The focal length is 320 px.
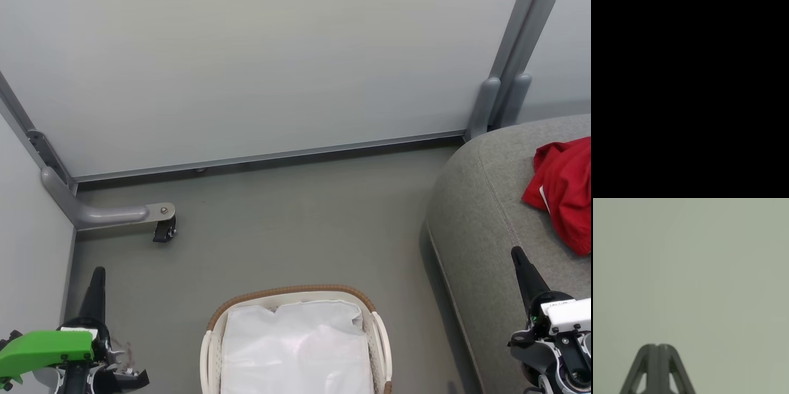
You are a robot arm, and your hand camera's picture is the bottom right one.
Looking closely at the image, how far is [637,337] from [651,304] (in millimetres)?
92

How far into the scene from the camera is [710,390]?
0.76 m

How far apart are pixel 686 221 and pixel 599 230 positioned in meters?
0.16

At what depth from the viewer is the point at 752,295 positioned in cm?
63.1

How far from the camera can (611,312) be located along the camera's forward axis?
0.66 meters

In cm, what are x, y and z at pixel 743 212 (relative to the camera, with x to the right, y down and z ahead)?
(8.6, -13.7, 55.7)

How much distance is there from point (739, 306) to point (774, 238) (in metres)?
0.14

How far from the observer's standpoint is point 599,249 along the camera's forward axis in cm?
59.3

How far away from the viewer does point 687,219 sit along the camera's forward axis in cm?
56.7

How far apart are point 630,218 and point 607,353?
0.32m

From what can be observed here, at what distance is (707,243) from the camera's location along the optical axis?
58.4cm

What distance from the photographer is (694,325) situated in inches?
26.31

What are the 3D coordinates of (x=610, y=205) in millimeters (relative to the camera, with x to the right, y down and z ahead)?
(-140, -157, 556)

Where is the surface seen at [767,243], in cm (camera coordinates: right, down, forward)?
(13.0, -8.9, 58.0)

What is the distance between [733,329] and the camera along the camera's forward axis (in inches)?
26.37

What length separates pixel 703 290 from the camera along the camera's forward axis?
629mm
